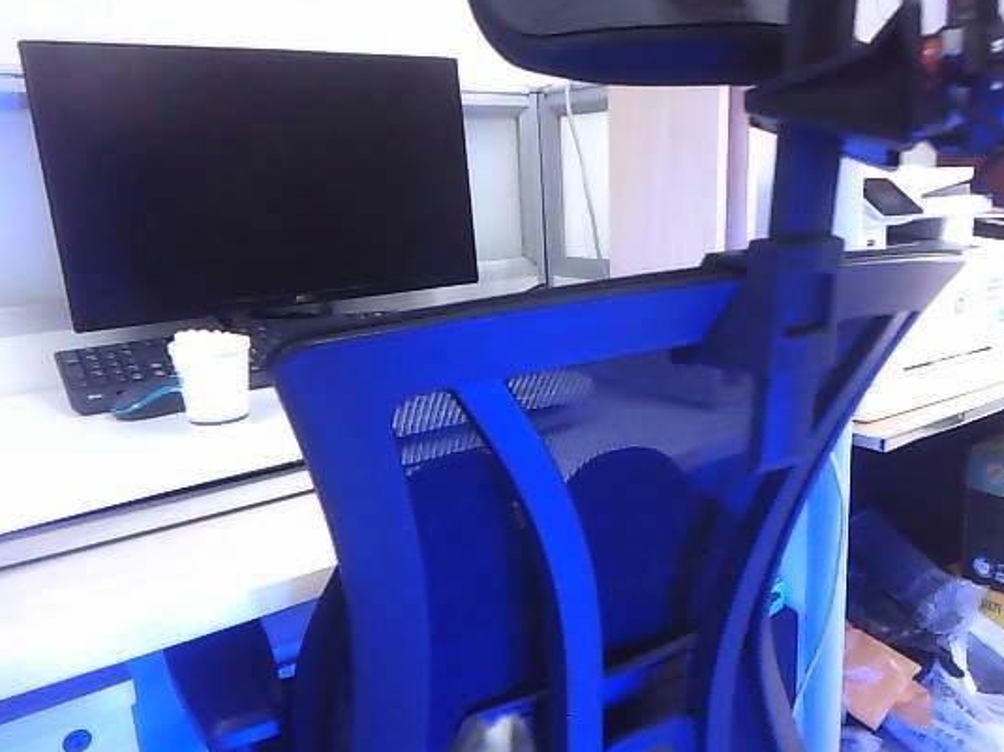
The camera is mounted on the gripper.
Q: Give the true size of the white cup at (211, 360) along its longest axis. Give it in millimetres. Tell me briefly.
A: Around 93 millimeters long.
Q: i wonder if the black monitor at (222, 179) is wider than 500 millimeters
Return a boolean.
A: False
Q: Length of the black monitor at (222, 179)? Give it in millimetres. Tell me briefly.
A: Roughly 496 millimeters.
Q: What's the distance from my viewpoint to the white cup at (211, 360)? Give it in millimetres. Tell me briefly.
A: 848 millimeters.
